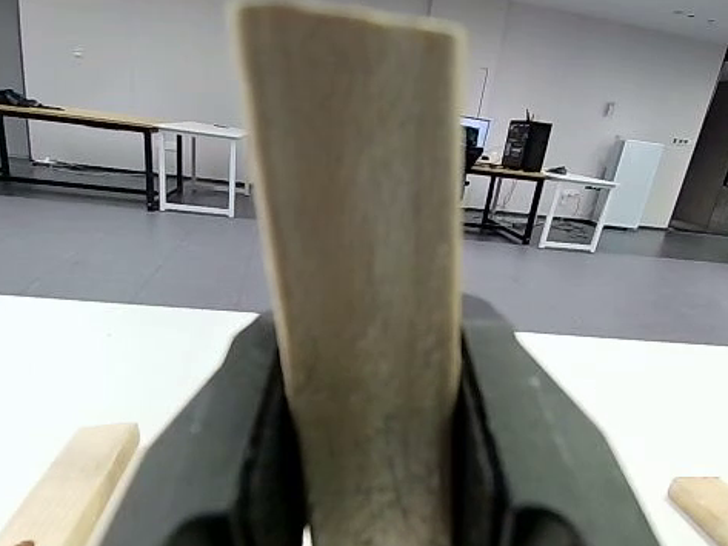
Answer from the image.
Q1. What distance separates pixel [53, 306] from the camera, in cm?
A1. 44.0 centimeters

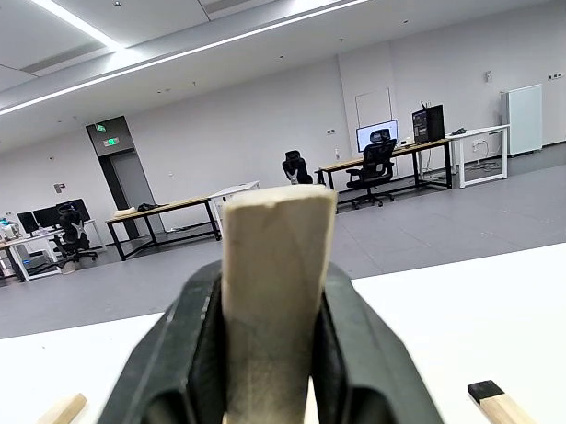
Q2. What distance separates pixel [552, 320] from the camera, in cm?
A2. 28.7 centimeters

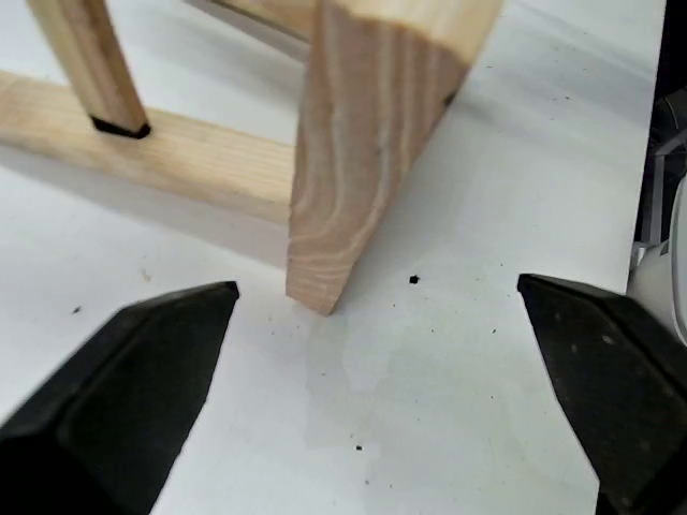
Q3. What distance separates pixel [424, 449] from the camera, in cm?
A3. 14.6 centimeters

